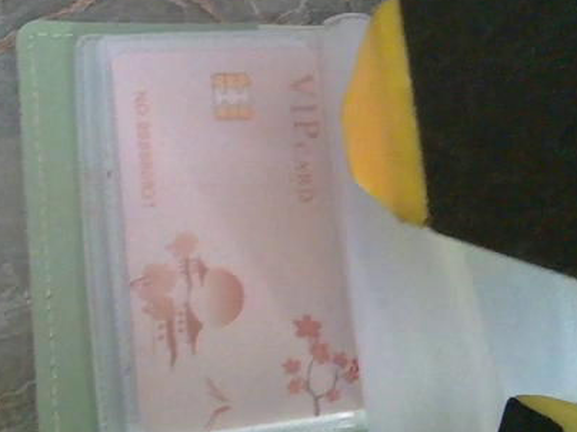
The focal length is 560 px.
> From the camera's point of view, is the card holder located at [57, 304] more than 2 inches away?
yes
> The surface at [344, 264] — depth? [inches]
about 5 inches
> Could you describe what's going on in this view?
A green holder with clear plastic sleeves lies open on a grey, stone-like surface, with a pink card tucked in one sleeve. Black and yellow parts, probably the gripper's fingers, reach in from the right side.
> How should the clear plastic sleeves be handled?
Turn them gently by the edge so the thin plastic doesn't crease or tear.
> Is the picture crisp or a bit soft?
A bit soft and grainy.
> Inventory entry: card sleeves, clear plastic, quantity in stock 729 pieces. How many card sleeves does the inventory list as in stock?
729 pieces
